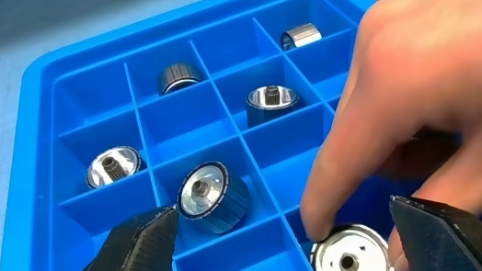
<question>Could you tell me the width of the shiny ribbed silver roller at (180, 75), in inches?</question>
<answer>1.0 inches</answer>
